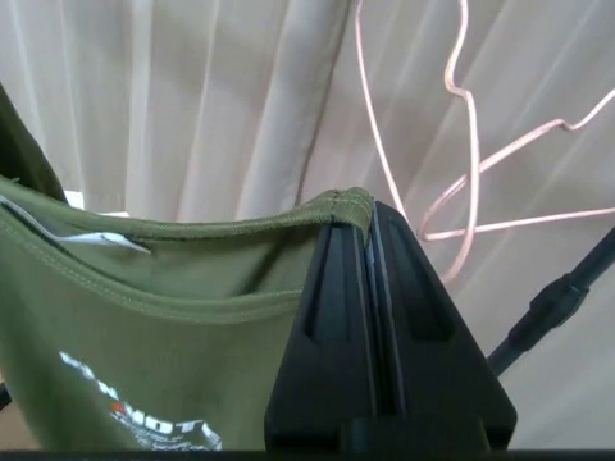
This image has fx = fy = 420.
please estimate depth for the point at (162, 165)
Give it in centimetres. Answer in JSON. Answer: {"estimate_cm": 107.0}
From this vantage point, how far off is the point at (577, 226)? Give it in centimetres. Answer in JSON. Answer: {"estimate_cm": 66.4}
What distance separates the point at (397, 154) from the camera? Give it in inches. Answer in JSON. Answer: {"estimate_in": 29.9}
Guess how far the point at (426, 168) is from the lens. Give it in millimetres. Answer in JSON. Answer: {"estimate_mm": 748}
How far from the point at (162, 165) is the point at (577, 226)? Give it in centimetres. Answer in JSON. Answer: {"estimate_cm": 92.6}
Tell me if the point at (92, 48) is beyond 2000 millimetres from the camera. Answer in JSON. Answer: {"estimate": false}
